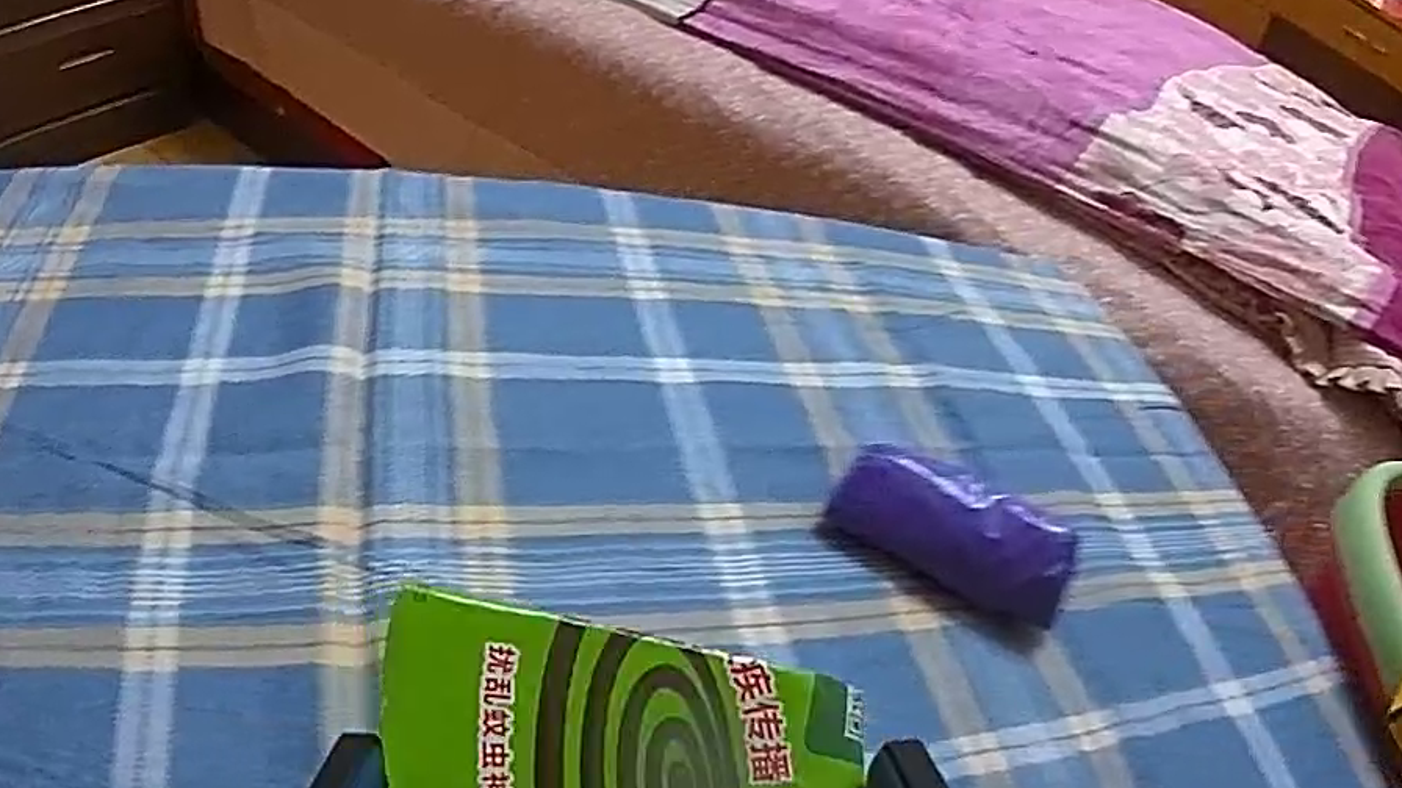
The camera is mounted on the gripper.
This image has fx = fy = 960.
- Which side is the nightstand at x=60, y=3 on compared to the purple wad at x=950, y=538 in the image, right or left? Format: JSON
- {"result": "left"}
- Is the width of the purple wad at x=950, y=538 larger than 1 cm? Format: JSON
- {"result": true}
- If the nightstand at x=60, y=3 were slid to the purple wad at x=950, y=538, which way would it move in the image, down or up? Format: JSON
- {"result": "down"}
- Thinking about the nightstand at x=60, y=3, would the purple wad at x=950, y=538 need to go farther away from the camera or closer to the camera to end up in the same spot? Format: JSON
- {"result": "farther"}
